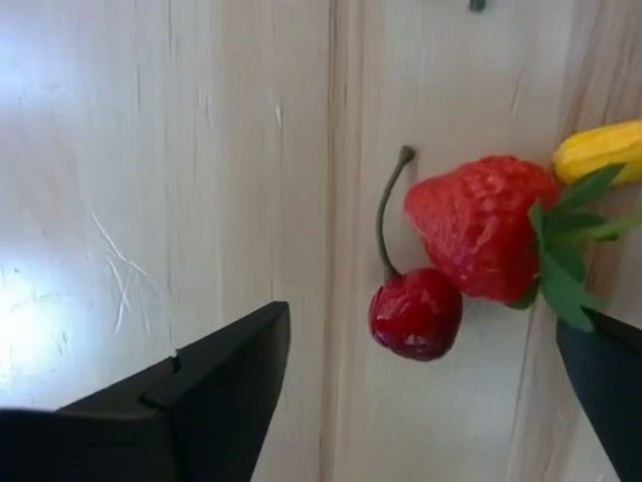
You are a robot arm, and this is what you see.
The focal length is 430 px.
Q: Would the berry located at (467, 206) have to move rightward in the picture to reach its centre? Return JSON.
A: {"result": "no"}
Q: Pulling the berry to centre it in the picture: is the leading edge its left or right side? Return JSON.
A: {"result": "left"}
